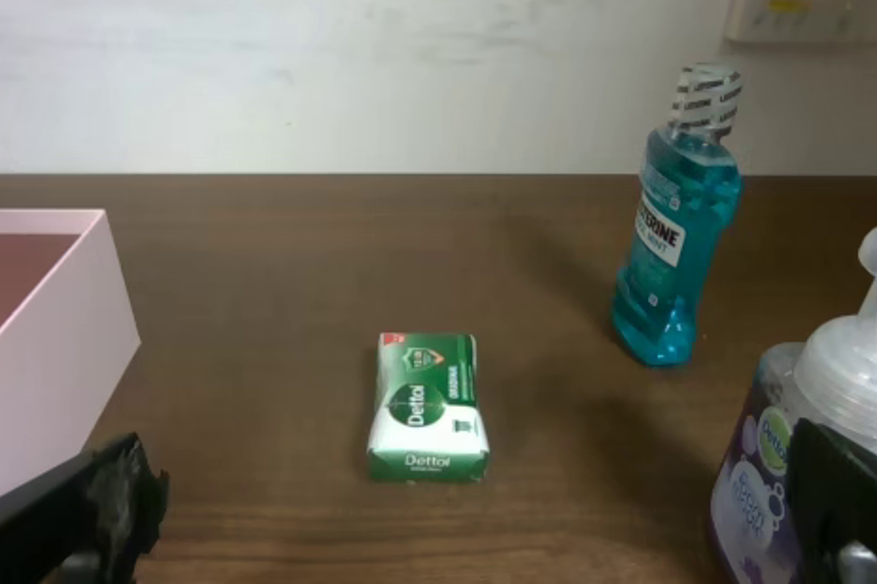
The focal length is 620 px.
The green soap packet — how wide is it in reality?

4.9 cm

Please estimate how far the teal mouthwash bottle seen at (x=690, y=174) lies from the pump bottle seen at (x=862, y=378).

15.7 cm

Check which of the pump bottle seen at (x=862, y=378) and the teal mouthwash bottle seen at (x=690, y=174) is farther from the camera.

The teal mouthwash bottle

